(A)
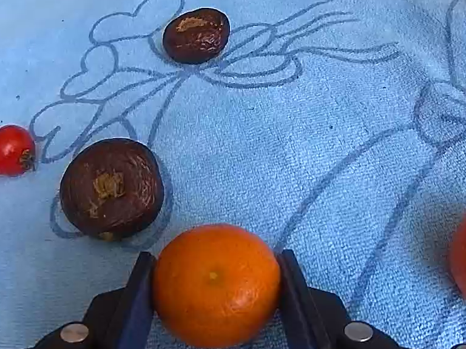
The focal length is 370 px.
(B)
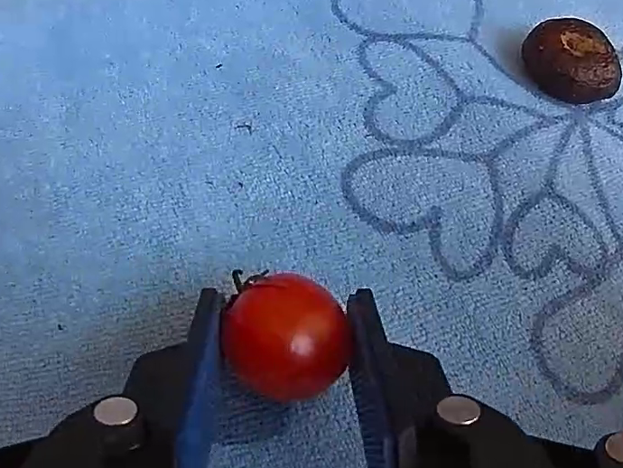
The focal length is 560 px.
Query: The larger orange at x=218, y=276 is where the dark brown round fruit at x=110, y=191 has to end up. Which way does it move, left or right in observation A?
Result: right
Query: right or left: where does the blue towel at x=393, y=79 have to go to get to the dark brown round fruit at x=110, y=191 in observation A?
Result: left
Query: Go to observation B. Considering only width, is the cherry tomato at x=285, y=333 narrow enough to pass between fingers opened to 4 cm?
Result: Yes
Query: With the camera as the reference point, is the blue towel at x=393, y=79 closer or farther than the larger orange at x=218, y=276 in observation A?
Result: farther
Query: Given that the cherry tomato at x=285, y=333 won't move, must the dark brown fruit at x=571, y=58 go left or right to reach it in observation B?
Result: left
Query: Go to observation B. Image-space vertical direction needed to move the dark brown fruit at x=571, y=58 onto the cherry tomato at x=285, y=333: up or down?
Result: down
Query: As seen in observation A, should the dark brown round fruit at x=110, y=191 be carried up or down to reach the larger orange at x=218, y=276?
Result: down
